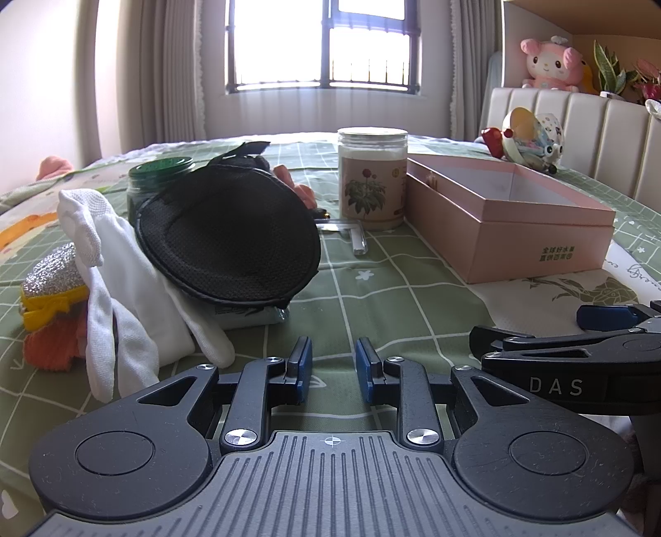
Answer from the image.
> Where in the image do you see a flower label, and how far from the camera (in cm)?
(x=372, y=177), 28.8 cm
> What's the z-distance of the white cloth glove from the camera? Report lengths in cm.
about 13.6 cm
> Say which is nearer to the lens: pixel (x=537, y=322) or pixel (x=145, y=331).
pixel (x=145, y=331)
